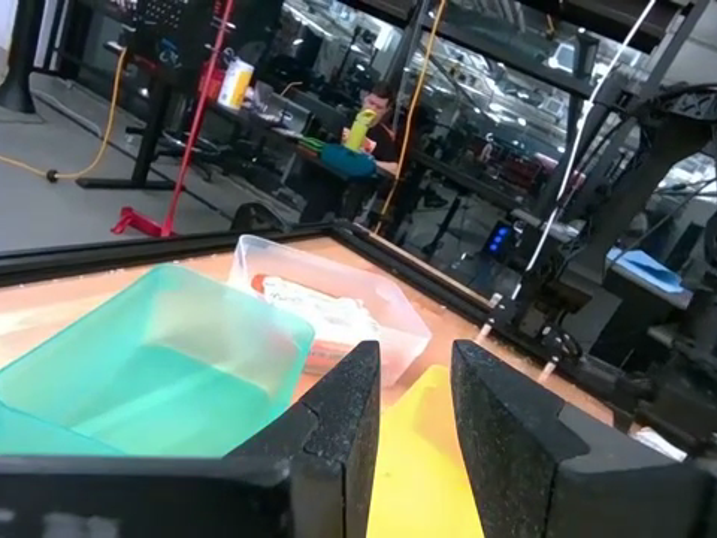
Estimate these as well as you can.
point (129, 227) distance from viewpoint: 247.0 centimetres.
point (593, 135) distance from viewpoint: 117.7 centimetres.
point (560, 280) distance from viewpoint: 68.9 centimetres.
